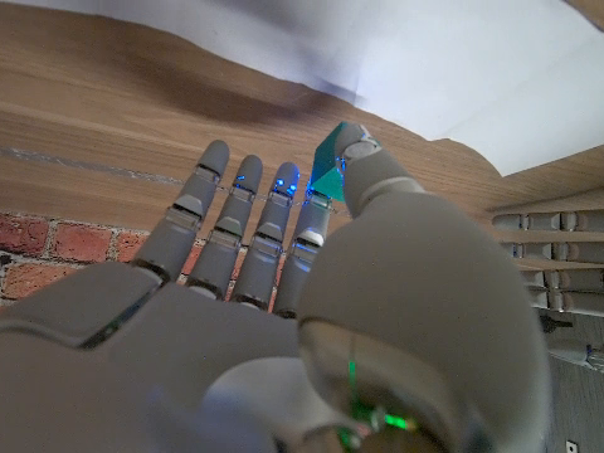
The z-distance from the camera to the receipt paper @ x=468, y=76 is 153 mm.
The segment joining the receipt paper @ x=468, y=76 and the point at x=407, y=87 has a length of 28 mm.
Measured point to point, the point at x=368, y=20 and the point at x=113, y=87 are 143 mm apart.
